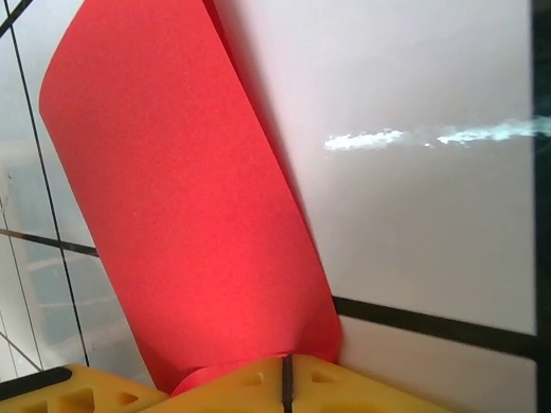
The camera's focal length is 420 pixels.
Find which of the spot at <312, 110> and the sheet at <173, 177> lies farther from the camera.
The sheet at <173, 177>
